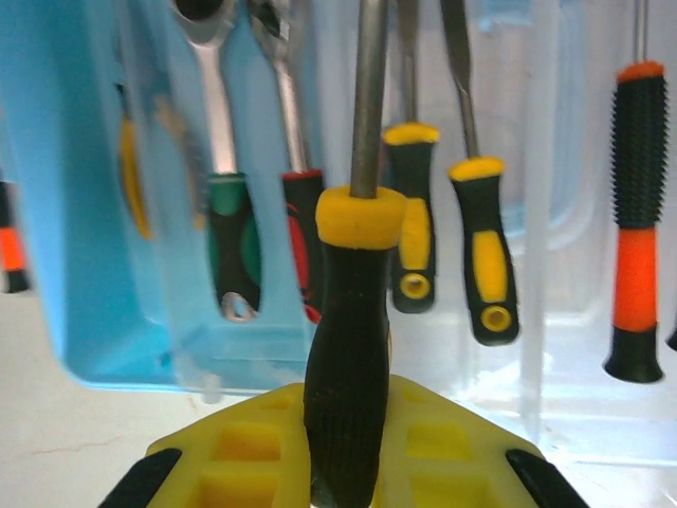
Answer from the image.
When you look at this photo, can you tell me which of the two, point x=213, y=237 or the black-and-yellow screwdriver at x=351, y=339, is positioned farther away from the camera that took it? Point x=213, y=237.
